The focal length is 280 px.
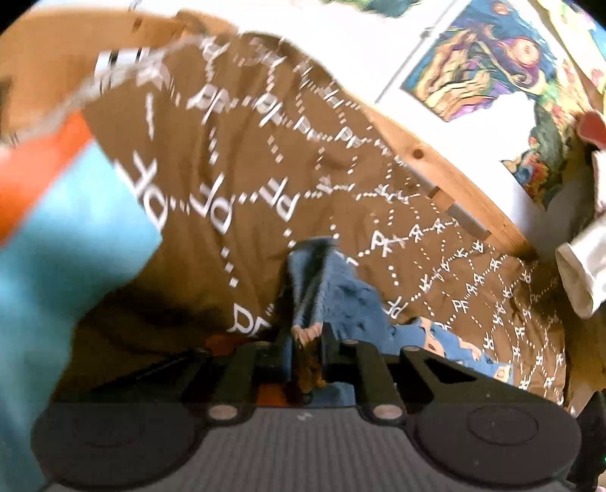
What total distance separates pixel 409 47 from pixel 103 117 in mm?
529

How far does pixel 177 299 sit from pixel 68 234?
0.198 ft

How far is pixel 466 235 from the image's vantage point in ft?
1.742

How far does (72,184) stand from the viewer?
2.51 inches

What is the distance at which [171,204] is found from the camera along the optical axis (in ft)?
0.414

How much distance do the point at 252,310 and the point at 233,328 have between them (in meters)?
0.021

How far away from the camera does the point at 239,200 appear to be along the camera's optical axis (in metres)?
0.180

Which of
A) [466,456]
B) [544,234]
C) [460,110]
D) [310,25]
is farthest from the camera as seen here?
[544,234]

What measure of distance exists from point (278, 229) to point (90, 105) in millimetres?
152

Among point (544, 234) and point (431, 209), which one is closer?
point (431, 209)

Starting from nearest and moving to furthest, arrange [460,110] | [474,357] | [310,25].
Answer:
[474,357] → [310,25] → [460,110]

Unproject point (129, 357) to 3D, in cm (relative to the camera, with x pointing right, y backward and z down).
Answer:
(-7.7, -10.0, 4.2)

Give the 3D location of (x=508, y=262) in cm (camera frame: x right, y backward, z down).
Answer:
(45.5, -51.5, 0.3)

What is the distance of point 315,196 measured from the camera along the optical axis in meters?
0.240

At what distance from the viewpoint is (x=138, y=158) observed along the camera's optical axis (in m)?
0.093

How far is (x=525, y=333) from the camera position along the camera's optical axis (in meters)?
0.431

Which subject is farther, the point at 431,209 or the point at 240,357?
the point at 431,209

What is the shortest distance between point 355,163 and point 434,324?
9.06 inches

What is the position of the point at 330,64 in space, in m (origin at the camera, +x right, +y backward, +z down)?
(0.044, -0.419, -0.357)

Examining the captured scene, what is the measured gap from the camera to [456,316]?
37.5 cm

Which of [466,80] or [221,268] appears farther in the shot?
[466,80]

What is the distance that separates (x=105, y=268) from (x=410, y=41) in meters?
0.565
